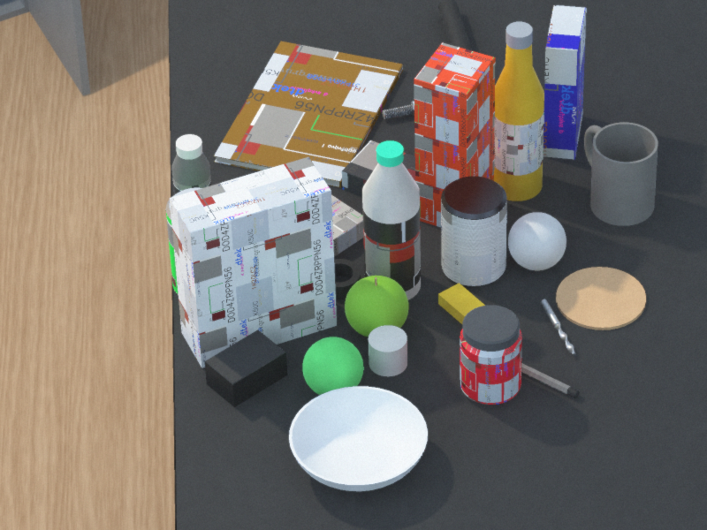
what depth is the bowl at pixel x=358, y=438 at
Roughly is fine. 310 centimeters.
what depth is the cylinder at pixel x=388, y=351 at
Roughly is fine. 315 centimeters.
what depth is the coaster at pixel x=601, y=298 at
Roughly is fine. 326 centimeters.
